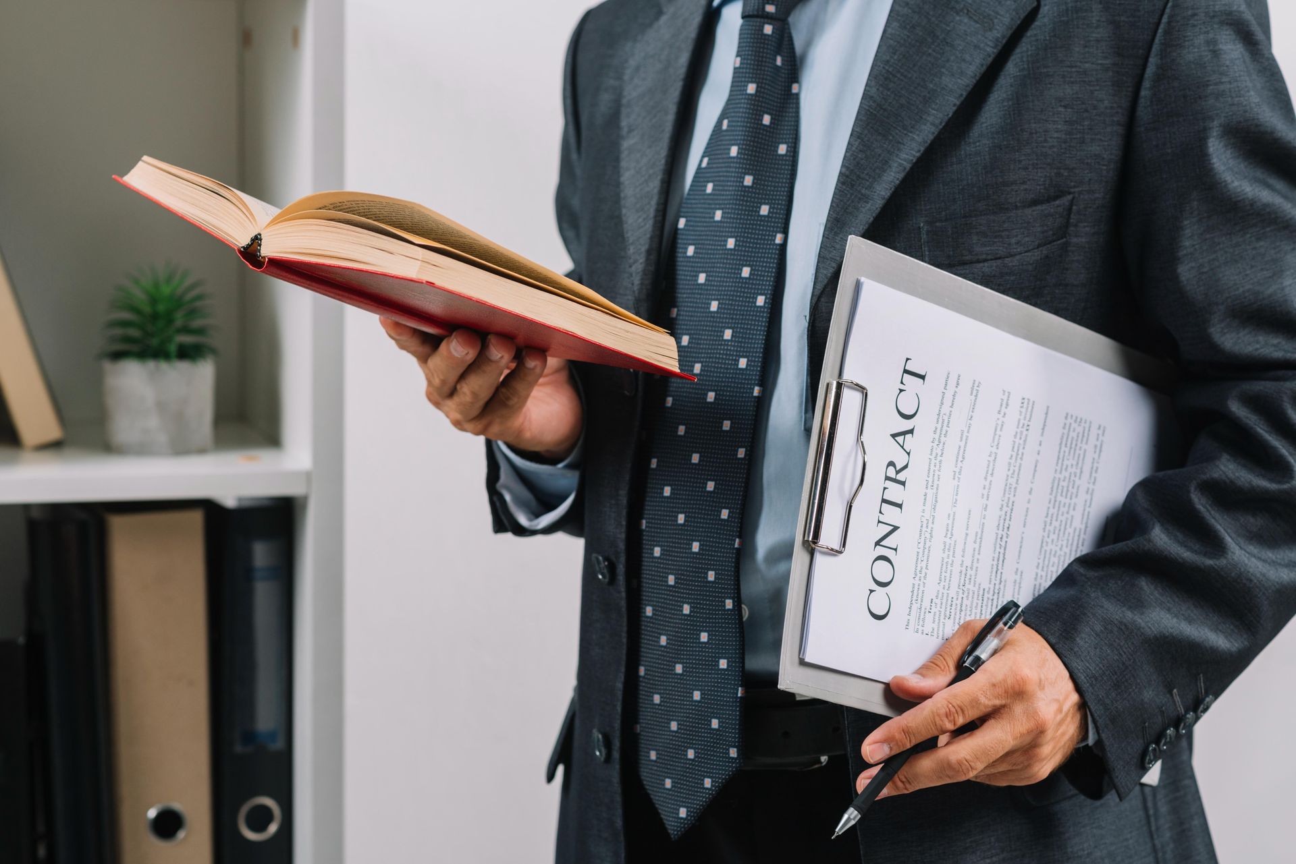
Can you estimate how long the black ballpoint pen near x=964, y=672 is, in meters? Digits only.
0.149
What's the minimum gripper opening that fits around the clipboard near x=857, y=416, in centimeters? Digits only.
22.3
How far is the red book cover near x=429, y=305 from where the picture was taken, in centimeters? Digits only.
62.9
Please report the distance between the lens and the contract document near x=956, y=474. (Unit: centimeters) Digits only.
66.1
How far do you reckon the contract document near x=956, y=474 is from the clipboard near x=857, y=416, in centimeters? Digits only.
7.1
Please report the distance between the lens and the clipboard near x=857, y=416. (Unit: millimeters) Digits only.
631
